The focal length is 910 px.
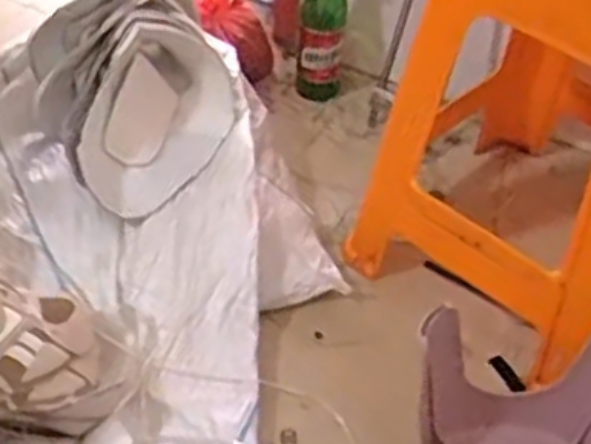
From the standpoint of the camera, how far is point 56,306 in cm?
94.5

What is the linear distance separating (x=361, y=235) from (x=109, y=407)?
1.343 feet

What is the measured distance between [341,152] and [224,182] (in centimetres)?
29.9

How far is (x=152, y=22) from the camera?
113.0cm

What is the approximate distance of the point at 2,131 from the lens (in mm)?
1178

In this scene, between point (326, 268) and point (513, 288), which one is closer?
point (513, 288)

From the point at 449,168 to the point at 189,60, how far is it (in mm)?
463

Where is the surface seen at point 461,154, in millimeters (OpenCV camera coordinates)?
(264, -107, 1442)

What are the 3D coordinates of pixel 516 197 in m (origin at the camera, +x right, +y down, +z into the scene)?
(0.335, -0.037, 1.372)

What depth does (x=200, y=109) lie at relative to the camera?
3.883ft

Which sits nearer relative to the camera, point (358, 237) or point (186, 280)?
point (186, 280)

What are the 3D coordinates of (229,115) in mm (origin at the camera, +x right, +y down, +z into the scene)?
(-87, -140, 1197)

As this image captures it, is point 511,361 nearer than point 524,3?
No

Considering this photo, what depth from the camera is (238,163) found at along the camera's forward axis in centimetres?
114.7

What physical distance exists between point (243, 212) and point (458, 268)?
0.267 m

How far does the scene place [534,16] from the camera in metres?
0.874

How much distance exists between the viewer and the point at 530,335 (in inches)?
43.44

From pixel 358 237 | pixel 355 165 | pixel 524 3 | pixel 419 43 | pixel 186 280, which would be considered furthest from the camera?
pixel 355 165

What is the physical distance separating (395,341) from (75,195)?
43.4 cm

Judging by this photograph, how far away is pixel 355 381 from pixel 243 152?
0.320m

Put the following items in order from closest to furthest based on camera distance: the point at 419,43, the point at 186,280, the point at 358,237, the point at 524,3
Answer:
the point at 524,3 → the point at 419,43 → the point at 186,280 → the point at 358,237

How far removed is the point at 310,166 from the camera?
1332 millimetres

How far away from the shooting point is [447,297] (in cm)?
115.9
